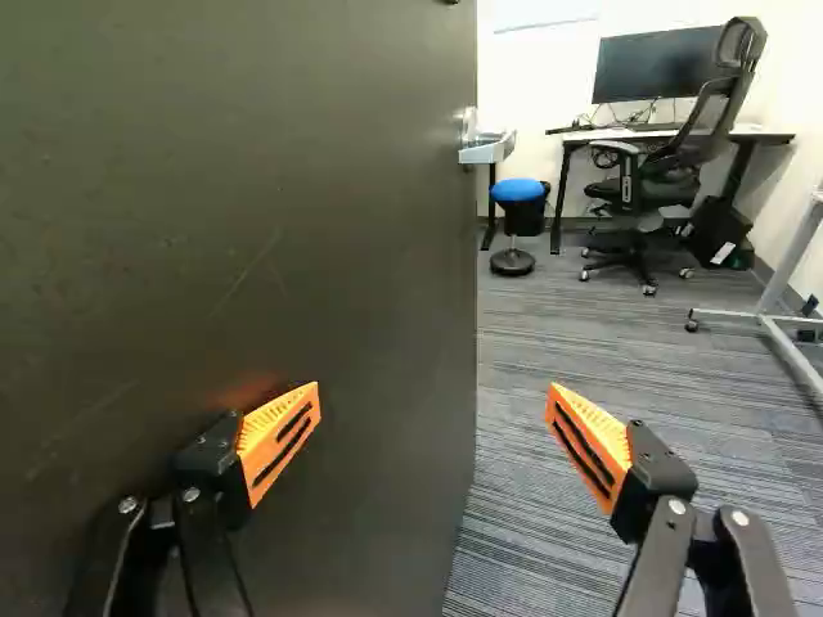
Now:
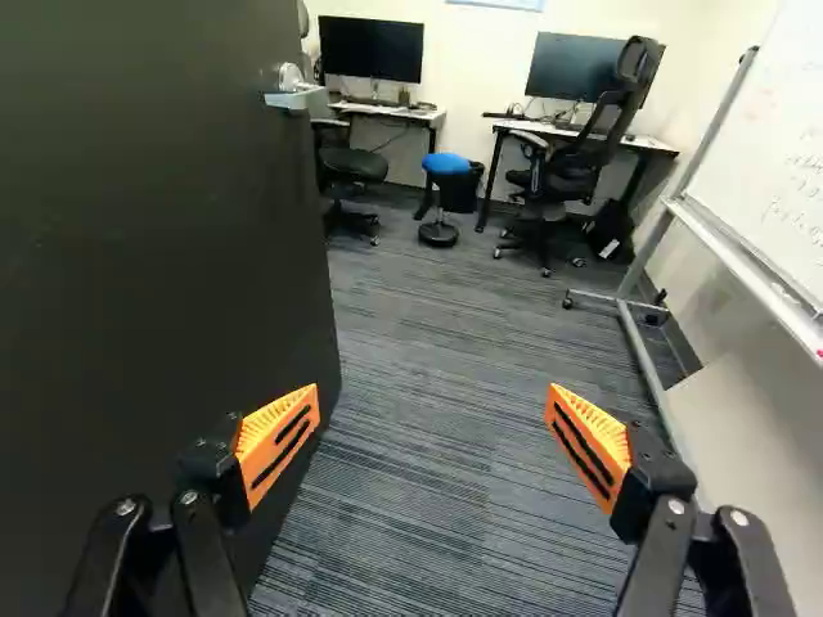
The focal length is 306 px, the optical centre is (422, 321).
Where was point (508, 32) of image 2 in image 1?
[564, 46]
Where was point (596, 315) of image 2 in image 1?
[733, 337]
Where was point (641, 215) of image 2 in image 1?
[755, 210]
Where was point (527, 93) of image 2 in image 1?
[594, 101]
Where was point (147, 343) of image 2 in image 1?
[316, 520]
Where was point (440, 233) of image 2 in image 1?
[515, 261]
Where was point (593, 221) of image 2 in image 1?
[690, 224]
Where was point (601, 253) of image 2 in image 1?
[712, 260]
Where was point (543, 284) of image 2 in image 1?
[650, 305]
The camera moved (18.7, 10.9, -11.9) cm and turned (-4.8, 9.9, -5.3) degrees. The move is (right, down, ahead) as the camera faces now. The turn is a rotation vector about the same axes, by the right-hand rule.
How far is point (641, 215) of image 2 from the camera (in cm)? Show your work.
Same point in image 1: (755, 210)
Lens distortion: too large to triangulate
Estimated depth ≈ 235.0 cm
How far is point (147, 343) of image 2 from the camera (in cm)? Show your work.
Same point in image 1: (316, 520)
Lens distortion: small
With the camera's turn undone = (316, 520) rotated by (4.8, -9.9, 5.3) degrees = (242, 487)
Parallax in y = 487 − 343 = 144 px
Pixels from centre = 487 − 321 = 166 px
Depth = (focal length × move down − pixels from centre × move ahead) ÷ parallax = (306 × 10.9 − 166 × (-11.9)) ÷ 144 = (3335.4 − (-1975.4)) ÷ 144 = 5310.8 ÷ 144 = 36.9 cm
